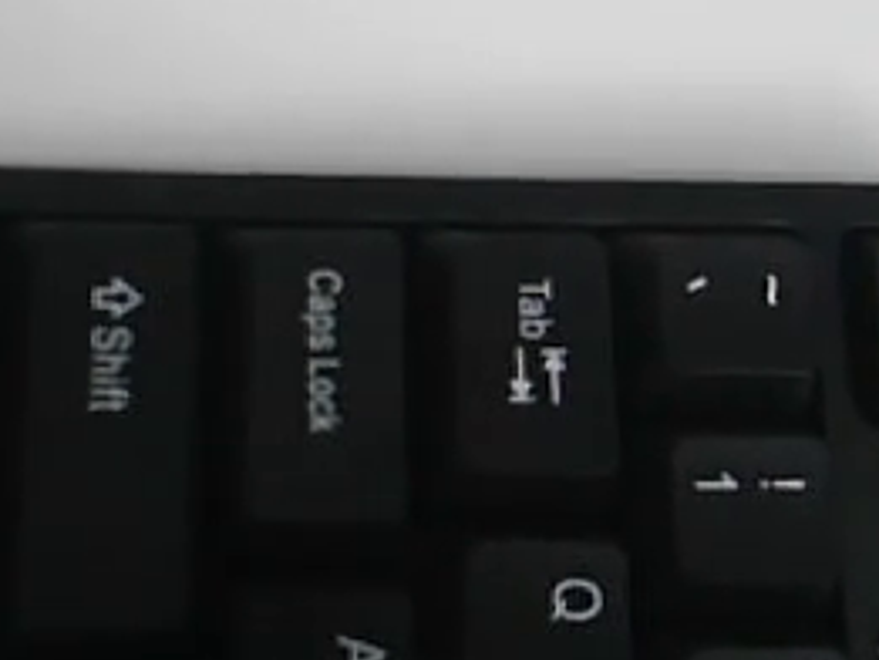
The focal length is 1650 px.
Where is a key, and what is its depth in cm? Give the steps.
Position in the image: (112, 287)
Edge pixels: (101, 636), (113, 226)
Size in the image = √((113 − 101)² + (636 − 226)²) = 410 px
Physical size ≈ 3.8 cm
Distance = focal length × physical size / size in the image = 1650 × 3.8 / 410 = 15.3 cm
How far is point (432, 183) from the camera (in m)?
0.16
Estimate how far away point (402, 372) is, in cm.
14.8
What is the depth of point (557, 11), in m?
0.19
